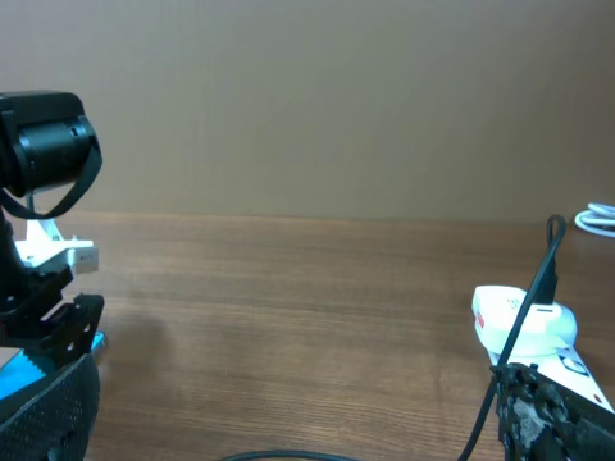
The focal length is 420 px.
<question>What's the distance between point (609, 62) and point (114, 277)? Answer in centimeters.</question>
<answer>~65.7 centimeters</answer>
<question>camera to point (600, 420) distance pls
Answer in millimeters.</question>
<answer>~67 millimeters</answer>
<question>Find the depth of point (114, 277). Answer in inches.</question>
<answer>~19.3 inches</answer>
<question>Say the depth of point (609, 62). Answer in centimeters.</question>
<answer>~51.2 centimeters</answer>
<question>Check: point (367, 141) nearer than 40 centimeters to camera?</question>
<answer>No</answer>
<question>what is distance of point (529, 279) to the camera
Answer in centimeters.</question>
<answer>~47.5 centimeters</answer>
